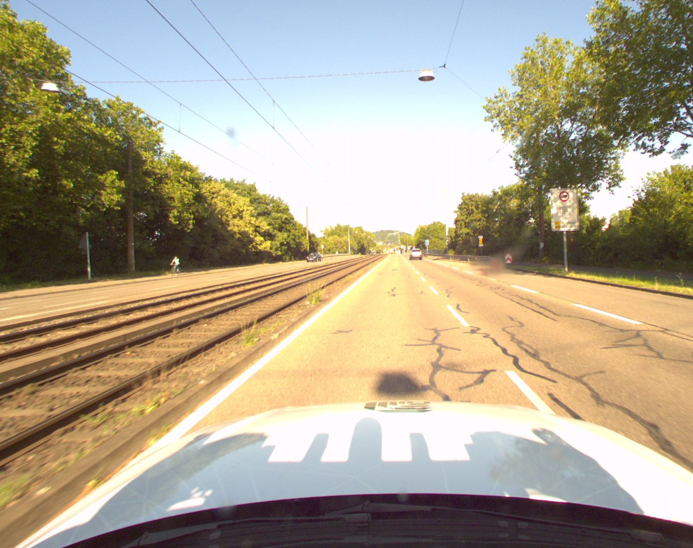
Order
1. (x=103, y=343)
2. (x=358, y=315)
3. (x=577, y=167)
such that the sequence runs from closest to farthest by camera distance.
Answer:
(x=103, y=343)
(x=358, y=315)
(x=577, y=167)

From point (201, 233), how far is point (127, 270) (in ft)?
38.3

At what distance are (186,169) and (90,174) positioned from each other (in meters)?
9.25

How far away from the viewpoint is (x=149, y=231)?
48383 millimetres

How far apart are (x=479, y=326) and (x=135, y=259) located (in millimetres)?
38554

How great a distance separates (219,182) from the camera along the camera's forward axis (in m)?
69.3

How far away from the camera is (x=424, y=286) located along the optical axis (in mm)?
16494

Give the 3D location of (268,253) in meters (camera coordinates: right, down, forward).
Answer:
(-12.78, -3.63, 70.69)

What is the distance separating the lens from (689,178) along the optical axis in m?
37.4

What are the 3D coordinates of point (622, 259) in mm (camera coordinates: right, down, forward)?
(17416, -877, 23734)

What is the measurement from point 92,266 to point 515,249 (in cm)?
3858

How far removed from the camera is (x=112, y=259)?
3812 centimetres

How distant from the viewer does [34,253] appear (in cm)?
3086

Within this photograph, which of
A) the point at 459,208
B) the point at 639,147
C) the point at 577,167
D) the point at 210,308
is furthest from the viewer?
the point at 459,208

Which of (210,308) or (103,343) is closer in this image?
(103,343)

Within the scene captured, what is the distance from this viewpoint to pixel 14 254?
33.5 m

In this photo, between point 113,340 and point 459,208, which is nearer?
point 113,340

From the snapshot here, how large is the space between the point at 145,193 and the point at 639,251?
39.6 m

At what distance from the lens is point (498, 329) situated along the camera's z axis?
7508 mm

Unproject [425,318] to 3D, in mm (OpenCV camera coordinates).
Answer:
(1782, 971, 8921)

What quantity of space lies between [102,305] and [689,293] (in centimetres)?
1865

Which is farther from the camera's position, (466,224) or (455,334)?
(466,224)

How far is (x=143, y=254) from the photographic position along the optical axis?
4094cm
